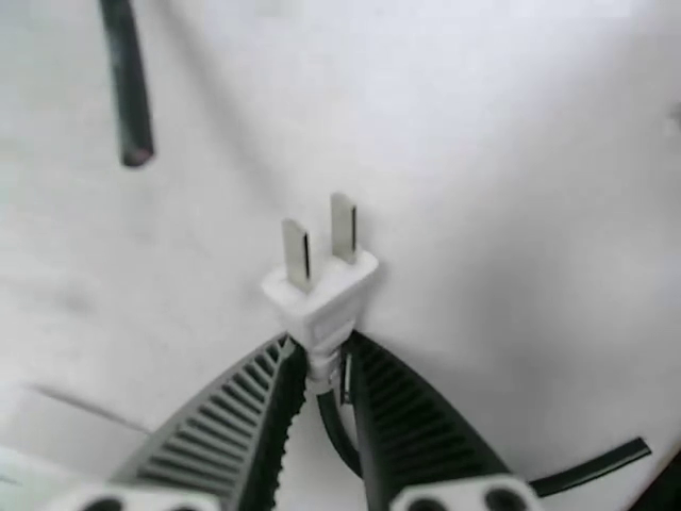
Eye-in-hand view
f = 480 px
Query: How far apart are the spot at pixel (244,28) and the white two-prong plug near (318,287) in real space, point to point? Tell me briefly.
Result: Just about 0.055 m.
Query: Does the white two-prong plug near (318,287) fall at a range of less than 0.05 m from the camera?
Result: no
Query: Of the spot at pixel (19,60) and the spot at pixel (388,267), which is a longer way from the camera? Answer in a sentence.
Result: It would be the spot at pixel (388,267).
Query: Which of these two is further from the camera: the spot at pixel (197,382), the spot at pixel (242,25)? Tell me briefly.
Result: Probably the spot at pixel (197,382).
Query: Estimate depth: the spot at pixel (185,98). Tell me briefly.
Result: Depth: 0.093 m.
